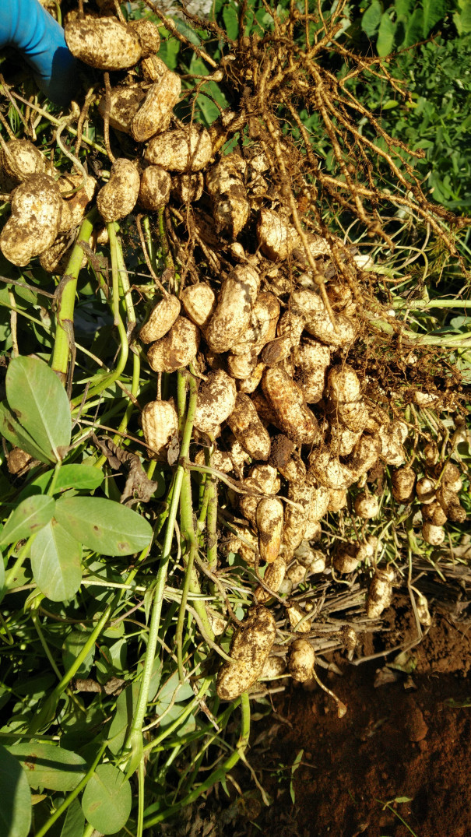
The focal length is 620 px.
the green stem seen at (69, 299) to the green leaf seen at (40, 404) straight line: 59 mm
the green leaf seen at (40, 404) longest dimension: 38 mm
the dirt-covered peanut pod seen at (247, 654) estimated length: 42 mm
width across the dirt-covered peanut pod seen at (247, 654): 16 mm
